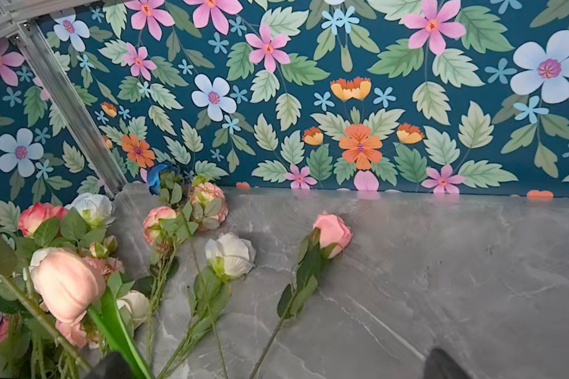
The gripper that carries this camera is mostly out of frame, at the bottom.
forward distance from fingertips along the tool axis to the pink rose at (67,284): 11.4 centimeters
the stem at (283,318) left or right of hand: right
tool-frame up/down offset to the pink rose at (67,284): down by 8.6 centimeters
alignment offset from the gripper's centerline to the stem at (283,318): right by 2.2 centimeters, down by 32.3 centimeters
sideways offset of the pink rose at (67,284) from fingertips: left by 12.1 centimeters
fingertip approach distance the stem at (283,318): 30.0 centimeters
